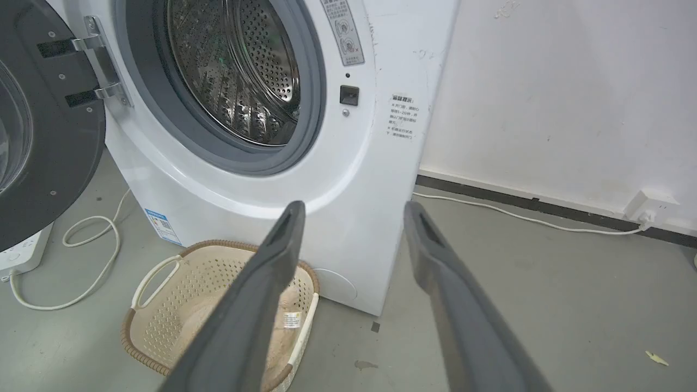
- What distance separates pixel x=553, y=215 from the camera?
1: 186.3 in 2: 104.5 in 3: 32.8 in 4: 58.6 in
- 3
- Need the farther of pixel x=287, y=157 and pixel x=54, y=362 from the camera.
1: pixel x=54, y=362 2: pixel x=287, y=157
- 1
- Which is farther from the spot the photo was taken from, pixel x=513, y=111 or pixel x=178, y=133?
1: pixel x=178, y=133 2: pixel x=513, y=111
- 2
